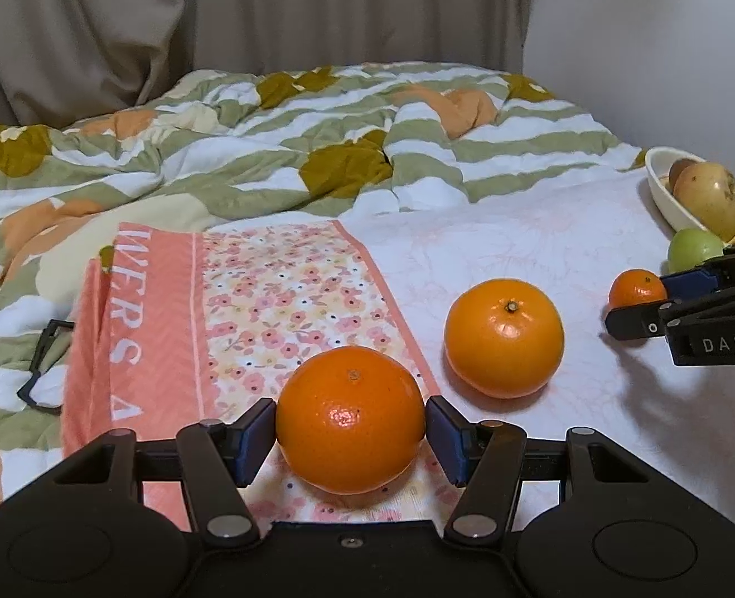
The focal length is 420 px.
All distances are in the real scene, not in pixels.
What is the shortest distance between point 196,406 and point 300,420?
8.8 centimetres

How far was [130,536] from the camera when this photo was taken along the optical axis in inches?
1.98

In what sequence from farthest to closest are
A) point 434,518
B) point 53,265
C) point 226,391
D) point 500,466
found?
1. point 53,265
2. point 226,391
3. point 434,518
4. point 500,466

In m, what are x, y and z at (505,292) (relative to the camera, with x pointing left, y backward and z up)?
(-0.063, -0.184, 0.003)

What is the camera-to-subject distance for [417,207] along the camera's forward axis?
551 millimetres

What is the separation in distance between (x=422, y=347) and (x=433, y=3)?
1.407 metres

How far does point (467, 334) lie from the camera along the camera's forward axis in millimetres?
180

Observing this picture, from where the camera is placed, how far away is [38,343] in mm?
435

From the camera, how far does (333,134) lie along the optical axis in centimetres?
76.4

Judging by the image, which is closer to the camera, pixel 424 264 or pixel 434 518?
pixel 434 518

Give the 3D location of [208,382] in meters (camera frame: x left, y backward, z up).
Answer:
(0.082, -0.201, -0.043)

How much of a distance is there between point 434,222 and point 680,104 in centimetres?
96.2

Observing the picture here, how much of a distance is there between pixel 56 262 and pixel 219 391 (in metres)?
0.481

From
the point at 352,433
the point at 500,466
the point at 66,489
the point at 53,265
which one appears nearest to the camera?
the point at 66,489

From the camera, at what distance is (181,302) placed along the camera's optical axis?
0.241 meters

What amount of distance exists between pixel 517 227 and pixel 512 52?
1.307 metres

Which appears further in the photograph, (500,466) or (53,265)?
(53,265)

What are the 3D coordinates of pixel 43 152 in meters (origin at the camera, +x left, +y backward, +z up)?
(0.643, -0.608, 0.302)

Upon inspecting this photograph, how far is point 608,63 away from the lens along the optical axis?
90.0cm

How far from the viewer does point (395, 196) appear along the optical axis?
22.62 inches

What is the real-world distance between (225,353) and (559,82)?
4.480 feet

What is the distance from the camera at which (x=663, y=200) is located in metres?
0.291

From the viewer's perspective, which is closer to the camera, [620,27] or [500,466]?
[500,466]
